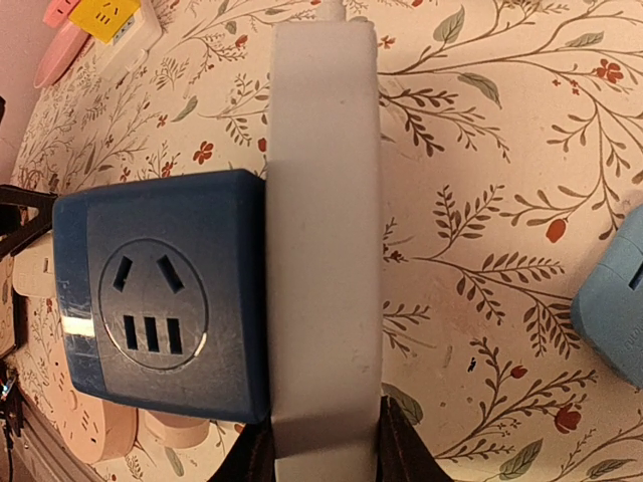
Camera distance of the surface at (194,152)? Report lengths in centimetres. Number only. 21.4
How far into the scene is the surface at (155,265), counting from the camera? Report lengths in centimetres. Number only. 6.8
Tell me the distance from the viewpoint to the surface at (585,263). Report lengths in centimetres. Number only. 11.3
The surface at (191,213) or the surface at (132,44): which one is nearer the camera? surface at (191,213)
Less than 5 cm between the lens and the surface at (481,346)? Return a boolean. false
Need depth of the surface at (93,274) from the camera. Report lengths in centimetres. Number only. 7.0
